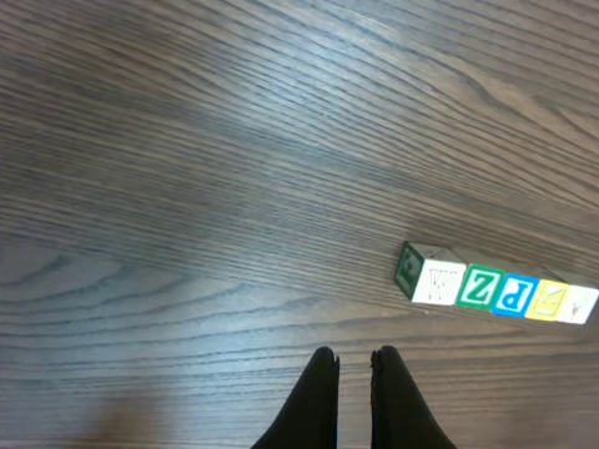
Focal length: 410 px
How long is a straight line from the fingertips to the whitish violin-marked block seen at (x=429, y=272)? Answer in cm. Number only. 15.7
